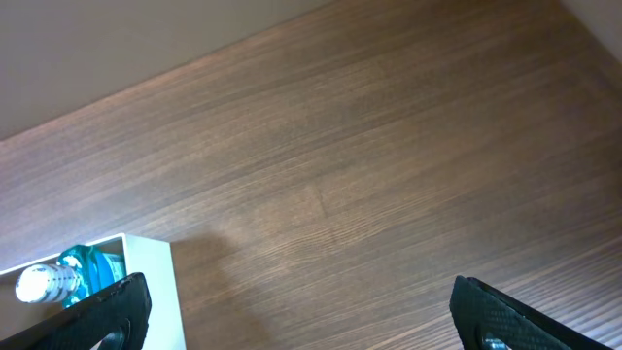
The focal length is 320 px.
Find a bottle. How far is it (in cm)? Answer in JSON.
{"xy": [87, 270], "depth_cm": 31.0}
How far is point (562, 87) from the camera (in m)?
0.46
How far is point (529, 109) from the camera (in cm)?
45.6
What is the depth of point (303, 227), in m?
0.43
